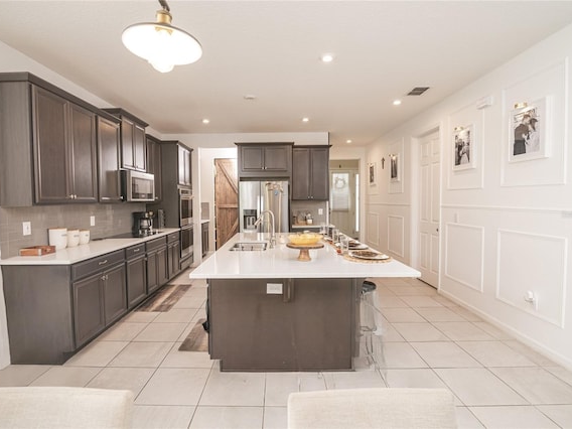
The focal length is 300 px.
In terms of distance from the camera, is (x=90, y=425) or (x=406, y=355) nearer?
(x=90, y=425)

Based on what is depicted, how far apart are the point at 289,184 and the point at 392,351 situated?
3.51 metres

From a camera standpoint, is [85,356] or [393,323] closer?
[85,356]

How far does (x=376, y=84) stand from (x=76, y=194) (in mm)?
3387

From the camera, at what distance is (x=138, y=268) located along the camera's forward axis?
3.51 m

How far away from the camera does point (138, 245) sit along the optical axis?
349 cm

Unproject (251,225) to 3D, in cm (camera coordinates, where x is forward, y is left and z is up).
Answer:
(542, 64, -19)

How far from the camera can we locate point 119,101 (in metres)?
3.86

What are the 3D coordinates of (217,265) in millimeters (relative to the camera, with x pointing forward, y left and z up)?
(2165, 509, -372)

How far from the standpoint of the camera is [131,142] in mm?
3793

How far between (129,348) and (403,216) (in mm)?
4645

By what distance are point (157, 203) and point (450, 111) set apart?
4614 millimetres

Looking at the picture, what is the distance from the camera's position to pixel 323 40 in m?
2.51

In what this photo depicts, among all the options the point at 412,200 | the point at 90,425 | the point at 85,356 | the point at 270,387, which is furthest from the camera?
the point at 412,200

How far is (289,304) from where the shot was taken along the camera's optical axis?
2.29 m

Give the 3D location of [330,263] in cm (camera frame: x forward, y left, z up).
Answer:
(222, -33, -36)

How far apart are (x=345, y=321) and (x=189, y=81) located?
2919 mm

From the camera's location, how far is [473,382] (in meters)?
2.24

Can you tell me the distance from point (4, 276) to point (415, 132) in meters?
5.42

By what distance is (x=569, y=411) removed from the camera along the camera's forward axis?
194 centimetres

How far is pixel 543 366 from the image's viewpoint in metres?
2.45

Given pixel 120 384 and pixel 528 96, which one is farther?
pixel 528 96

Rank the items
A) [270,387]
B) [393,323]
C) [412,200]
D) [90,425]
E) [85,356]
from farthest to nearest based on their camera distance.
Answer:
[412,200]
[393,323]
[85,356]
[270,387]
[90,425]
